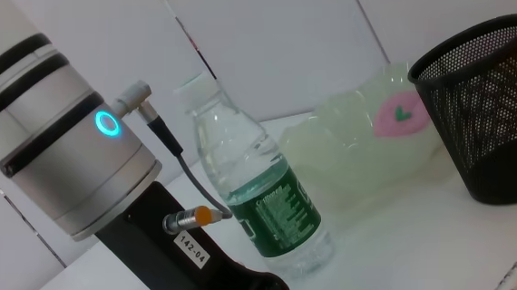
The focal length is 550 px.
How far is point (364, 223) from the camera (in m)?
0.462
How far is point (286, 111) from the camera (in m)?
0.915
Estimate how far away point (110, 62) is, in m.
0.908
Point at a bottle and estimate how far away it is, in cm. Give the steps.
Location: (248, 170)
Endpoints: (190, 82), (315, 269)
Apparent size = √((315 - 190)² + (269 - 82)²) = 225 px
Actual size ≈ 17.4 cm
Distance from the camera = focal length · actual size / apparent size = 550 · 17.4 / 225 = 42.5 cm
